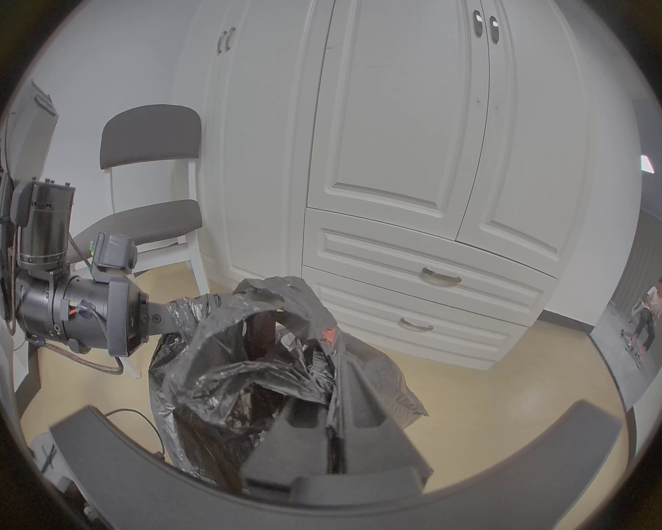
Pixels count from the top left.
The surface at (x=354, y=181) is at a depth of 0.409 meters.
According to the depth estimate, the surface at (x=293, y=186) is 0.464 meters from the camera.
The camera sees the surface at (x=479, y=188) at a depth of 0.314 meters.
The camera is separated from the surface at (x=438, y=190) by 0.353 meters.
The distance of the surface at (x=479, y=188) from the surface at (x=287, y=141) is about 0.493 meters.
